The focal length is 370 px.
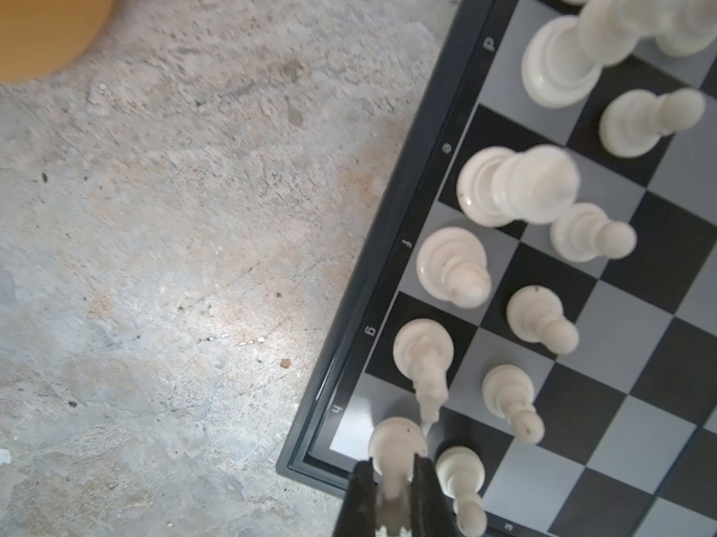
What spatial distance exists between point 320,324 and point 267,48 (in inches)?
3.45

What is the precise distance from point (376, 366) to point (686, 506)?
0.121 m

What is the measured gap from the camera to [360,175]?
126 millimetres

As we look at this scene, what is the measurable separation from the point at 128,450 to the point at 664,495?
0.200 metres

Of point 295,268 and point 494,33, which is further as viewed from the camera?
point 295,268

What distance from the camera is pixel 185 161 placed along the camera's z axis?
0.427 ft

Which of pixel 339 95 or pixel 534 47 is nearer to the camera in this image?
pixel 534 47

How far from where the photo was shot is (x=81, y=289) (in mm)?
142

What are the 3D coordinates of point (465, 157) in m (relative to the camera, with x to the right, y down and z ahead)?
(0.031, -0.029, 0.102)

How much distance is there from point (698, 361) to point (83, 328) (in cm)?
21.2

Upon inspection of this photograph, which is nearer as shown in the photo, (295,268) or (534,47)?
(534,47)

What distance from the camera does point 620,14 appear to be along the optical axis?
62 mm

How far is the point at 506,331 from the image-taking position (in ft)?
0.363

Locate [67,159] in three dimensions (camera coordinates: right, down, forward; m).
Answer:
(-0.095, -0.034, 0.133)

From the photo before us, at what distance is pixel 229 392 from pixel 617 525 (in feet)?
0.488

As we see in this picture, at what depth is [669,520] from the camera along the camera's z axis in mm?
119

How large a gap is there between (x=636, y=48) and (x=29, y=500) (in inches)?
10.26

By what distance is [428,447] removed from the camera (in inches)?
4.72

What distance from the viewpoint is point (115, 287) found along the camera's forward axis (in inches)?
5.53

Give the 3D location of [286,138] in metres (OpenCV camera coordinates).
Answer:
(-0.023, -0.040, 0.126)

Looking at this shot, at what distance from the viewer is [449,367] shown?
11.4 centimetres
